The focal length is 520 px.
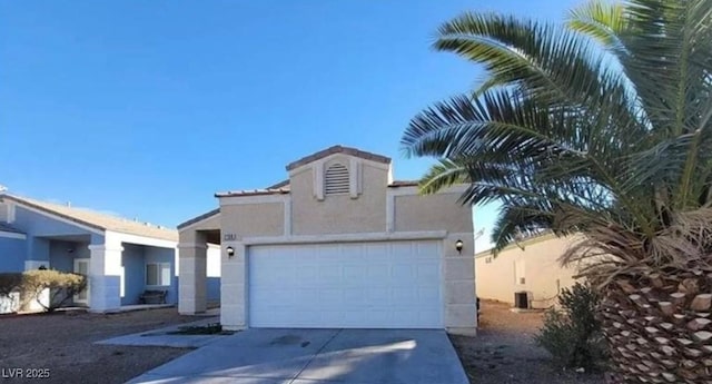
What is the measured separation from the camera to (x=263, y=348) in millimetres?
9867

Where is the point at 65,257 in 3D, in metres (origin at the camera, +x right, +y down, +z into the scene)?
(-13.88, 3.13, 24.91)

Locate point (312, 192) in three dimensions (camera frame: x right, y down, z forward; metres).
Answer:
(-1.08, 0.00, 12.80)

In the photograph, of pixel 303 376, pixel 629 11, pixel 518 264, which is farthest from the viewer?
pixel 518 264

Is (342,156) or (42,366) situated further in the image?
(342,156)

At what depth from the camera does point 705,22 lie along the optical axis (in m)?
4.91

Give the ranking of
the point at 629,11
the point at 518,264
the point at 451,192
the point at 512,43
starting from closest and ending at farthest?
the point at 629,11, the point at 512,43, the point at 451,192, the point at 518,264

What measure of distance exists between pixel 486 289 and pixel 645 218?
24565mm

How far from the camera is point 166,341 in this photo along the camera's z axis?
36.8 feet

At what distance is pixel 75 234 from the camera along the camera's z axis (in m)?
22.4

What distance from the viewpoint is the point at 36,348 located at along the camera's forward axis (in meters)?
10.9

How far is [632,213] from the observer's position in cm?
615

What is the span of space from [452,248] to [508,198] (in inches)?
155

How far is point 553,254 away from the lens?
19641 mm

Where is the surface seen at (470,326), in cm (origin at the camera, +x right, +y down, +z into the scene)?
(261, 308, 1194)

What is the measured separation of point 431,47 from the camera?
283 inches

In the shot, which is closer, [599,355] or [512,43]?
[512,43]

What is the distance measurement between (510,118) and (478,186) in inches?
83.6

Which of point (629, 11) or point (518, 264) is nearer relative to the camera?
point (629, 11)

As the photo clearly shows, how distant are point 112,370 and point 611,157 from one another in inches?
316

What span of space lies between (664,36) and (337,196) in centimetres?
854

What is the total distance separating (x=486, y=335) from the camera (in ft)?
40.3

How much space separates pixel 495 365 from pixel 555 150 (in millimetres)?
4009
